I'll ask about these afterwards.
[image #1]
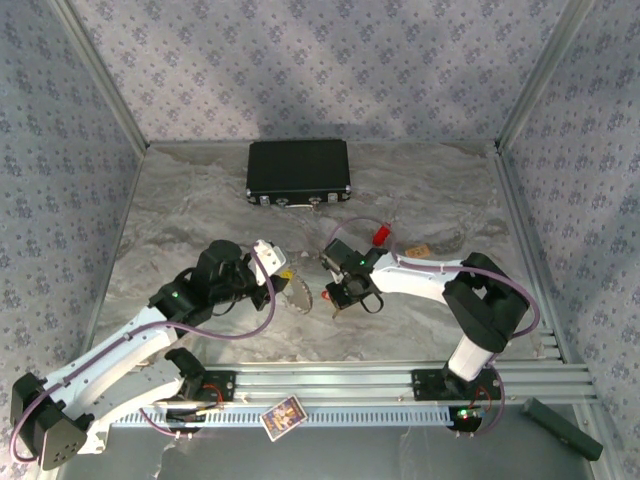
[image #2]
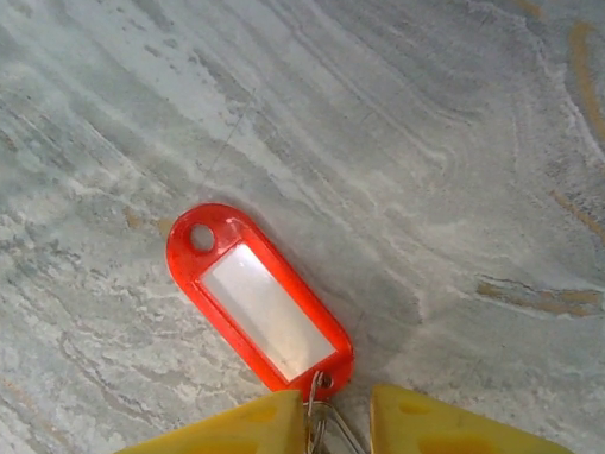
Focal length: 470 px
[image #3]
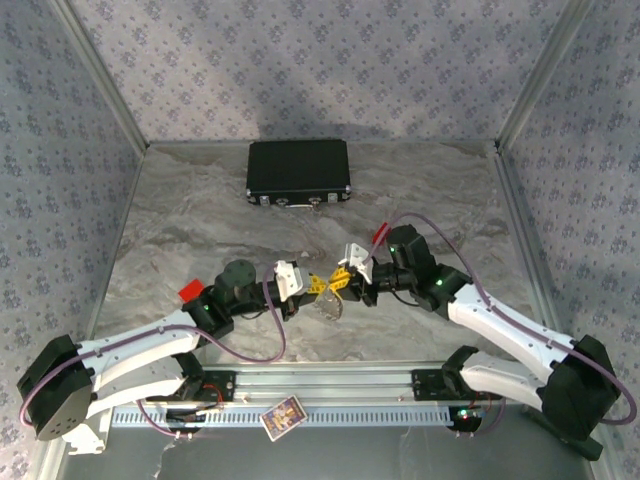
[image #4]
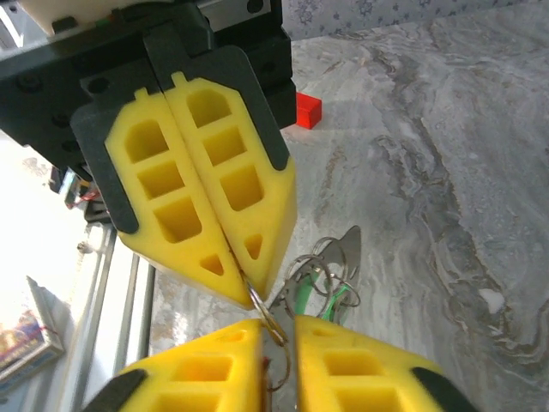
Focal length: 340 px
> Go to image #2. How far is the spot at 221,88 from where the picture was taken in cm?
about 9.2 centimeters
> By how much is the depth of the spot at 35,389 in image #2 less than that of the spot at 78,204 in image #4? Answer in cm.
27.6 centimeters
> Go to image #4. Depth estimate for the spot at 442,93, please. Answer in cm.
about 46.5 centimeters
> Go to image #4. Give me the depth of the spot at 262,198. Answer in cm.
about 9.3 centimeters
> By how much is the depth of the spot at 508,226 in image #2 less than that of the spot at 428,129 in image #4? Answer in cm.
33.6 centimeters
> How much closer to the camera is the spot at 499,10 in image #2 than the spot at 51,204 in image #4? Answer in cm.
32.2 centimeters
